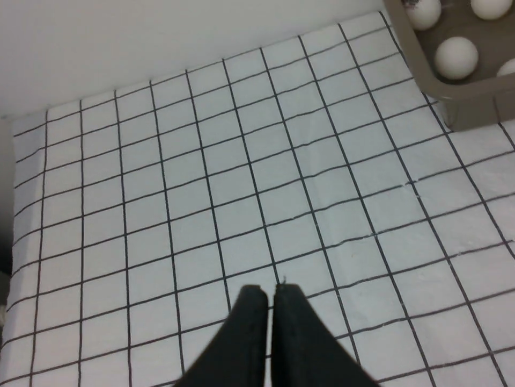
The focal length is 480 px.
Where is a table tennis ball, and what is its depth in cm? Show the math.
Pixel: (456, 59)
Endpoints: (441, 43), (470, 73)
Size in the image = sqrt((470 - 441)^2 + (73 - 43)^2) = 42 px
True size ≈ 4.0 cm
Distance = focal length * true size / size in the image = 480 * 4.0 / 42 = 45.7 cm
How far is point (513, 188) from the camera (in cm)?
41.2
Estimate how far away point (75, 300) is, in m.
0.468
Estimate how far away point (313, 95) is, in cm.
51.5
